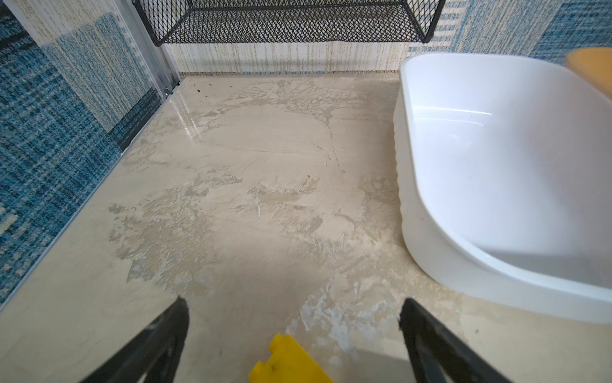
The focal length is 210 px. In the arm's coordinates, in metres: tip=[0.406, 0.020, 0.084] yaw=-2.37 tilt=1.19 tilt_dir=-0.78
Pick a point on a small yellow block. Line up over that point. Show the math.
Small yellow block: pixel (290, 364)
Going straight down, the gripper lands at: (297, 336)
Offset right in the picture ≈ -0.003 m
Offset up in the picture ≈ -0.016 m
Picture right, in the arm's axes = (cos(yaw), sin(yaw)) = (cos(-2.37), sin(-2.37)) = (-0.717, -0.697)
Picture up, in the arm's axes = (-sin(yaw), cos(yaw)) = (0.697, -0.717)
Move = offset right * picture right + offset up * picture up = -0.003 * (-0.717, -0.697) + (-0.016) * (0.697, -0.717) = (-0.009, 0.014) m
Target = tip + move = (0.406, 0.020) + (-0.009, 0.014) = (0.397, 0.034) m
Distance to move = sqrt((-0.009)^2 + 0.014^2) = 0.017 m
Lined up before moving (within 0.02 m)? 0.017 < 0.02, so yes
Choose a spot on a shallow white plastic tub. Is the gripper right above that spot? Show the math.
Shallow white plastic tub: pixel (504, 124)
Going straight down, the gripper lands at: (297, 336)
Offset right in the picture ≈ 0.252 m
Offset up in the picture ≈ 0.190 m
Picture right, in the arm's axes = (cos(yaw), sin(yaw)) = (cos(-2.37), sin(-2.37)) = (-0.717, -0.697)
Picture up, in the arm's axes = (-sin(yaw), cos(yaw)) = (0.697, -0.717)
Move = offset right * picture right + offset up * picture up = 0.252 * (-0.717, -0.697) + 0.190 * (0.697, -0.717) = (-0.048, -0.312) m
Target = tip + move = (0.406, 0.020) + (-0.048, -0.312) = (0.358, -0.292) m
Distance to move = sqrt((-0.048)^2 + (-0.312)^2) = 0.316 m
Lined up (within 0.02 m)? 0.316 >= 0.02, so no
